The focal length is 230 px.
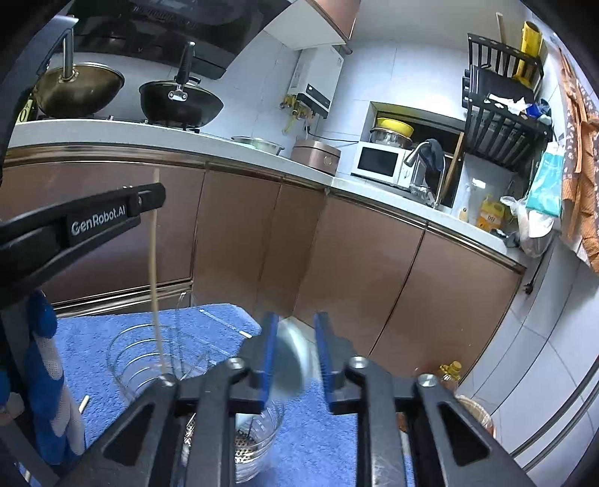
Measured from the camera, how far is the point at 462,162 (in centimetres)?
100.4

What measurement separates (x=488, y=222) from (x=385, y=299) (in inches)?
30.09

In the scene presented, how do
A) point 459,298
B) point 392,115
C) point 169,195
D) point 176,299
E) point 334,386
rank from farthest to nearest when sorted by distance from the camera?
1. point 392,115
2. point 459,298
3. point 176,299
4. point 169,195
5. point 334,386

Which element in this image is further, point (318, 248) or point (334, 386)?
point (318, 248)

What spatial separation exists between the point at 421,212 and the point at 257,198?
58.7 centimetres

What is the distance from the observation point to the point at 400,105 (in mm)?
1174

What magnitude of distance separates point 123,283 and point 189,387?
52.2cm

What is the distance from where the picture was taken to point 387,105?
1249 millimetres

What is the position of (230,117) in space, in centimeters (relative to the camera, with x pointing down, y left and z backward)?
(-76.3, 34.8, -101.9)

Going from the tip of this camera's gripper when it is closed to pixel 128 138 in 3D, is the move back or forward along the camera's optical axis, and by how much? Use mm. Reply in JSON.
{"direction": "forward", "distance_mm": 186}

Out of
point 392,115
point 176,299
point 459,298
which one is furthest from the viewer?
point 392,115

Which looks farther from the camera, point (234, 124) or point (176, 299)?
point (234, 124)

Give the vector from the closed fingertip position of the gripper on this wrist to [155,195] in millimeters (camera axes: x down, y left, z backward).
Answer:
(-82, 100, -6)

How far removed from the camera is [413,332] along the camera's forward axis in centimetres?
81.7

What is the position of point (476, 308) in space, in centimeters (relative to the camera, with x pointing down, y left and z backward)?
(17.8, -67.4, -65.5)

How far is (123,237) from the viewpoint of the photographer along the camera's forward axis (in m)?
0.401

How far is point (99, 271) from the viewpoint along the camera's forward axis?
0.371 metres

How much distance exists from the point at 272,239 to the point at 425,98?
1.395 m

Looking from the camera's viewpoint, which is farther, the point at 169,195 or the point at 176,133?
the point at 169,195

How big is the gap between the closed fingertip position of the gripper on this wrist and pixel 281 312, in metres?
1.000

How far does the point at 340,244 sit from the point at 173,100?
84.3 cm

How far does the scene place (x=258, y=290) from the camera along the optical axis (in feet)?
2.899

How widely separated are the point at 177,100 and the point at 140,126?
272 mm

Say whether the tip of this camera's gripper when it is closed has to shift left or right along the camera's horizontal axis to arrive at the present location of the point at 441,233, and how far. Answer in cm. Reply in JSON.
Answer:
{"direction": "right", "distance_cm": 53.1}

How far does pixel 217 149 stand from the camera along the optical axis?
1.614 ft

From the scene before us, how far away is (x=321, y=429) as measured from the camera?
0.245m

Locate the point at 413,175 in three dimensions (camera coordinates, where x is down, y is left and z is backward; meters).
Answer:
(-0.504, -0.690, -1.162)
